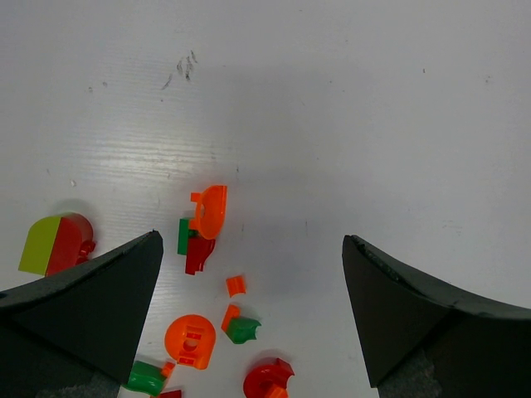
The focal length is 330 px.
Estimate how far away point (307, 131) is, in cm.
31.8
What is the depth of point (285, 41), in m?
0.308
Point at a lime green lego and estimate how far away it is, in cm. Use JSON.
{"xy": [39, 240], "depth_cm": 24.6}
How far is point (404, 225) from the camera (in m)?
0.348
